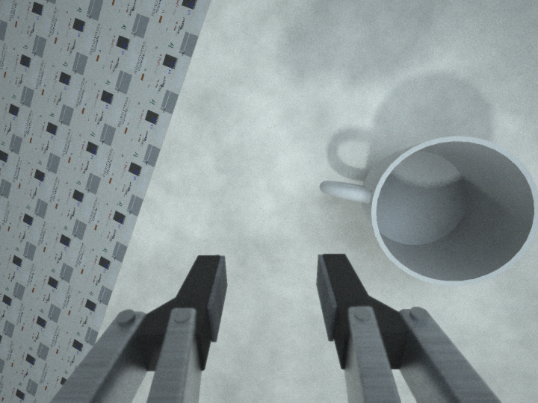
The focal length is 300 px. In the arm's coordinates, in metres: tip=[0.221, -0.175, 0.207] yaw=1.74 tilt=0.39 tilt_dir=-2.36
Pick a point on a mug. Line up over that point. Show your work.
Mug: pixel (448, 209)
Spot straight below the gripper: (314, 208)
Error right in the picture ~ 0.118 m
Error up in the picture ~ 0.002 m
Picture right, in the arm's axes = (cos(yaw), sin(yaw)) = (cos(1.74), sin(1.74)) = (-0.168, 0.986)
Picture up, in the arm's axes = (-sin(yaw), cos(yaw)) = (-0.986, -0.168)
Move = error right * picture right + error up * picture up = 0.118 * (-0.168, 0.986) + 0.002 * (-0.986, -0.168) = (-0.022, 0.116) m
New position = tip + move = (0.221, -0.175) + (-0.022, 0.116) = (0.199, -0.059) m
Length of the move = sqrt((-0.022)**2 + 0.116**2) = 0.118 m
Lined up to begin with (within 0.02 m)? 0.118 >= 0.02, so no
